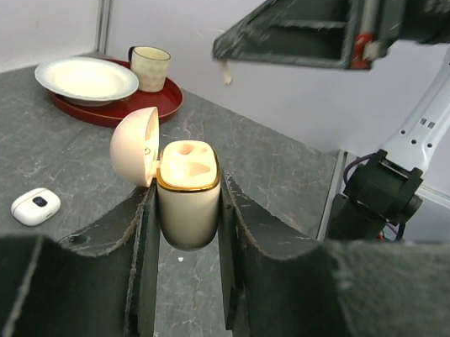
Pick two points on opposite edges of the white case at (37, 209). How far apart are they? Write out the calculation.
Actual size ≈ 4.5 cm
Edges: (27, 191), (44, 221)
Size in the image = √((44 - 27)² + (221 - 191)²) = 34 px
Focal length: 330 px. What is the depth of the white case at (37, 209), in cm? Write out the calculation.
Depth = focal length × actual size / size in the image = 330 × 4.5 / 34 = 43.7 cm
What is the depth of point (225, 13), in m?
0.79
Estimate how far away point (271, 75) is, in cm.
78.8
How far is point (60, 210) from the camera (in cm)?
43.2
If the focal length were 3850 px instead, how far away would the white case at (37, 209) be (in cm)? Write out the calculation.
Depth = focal length × actual size / size in the image = 3850 × 4.5 / 34 = 509.6 cm
